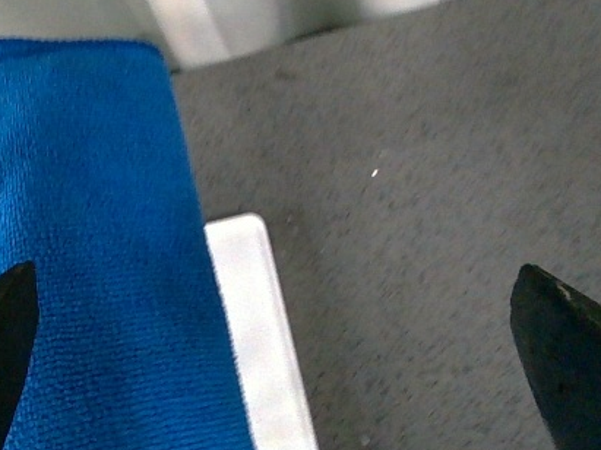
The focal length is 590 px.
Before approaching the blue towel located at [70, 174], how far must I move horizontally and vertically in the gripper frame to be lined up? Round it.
It's 6cm to the left and 4cm down.
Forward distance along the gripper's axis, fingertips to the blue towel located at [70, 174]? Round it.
11cm along the approach axis.
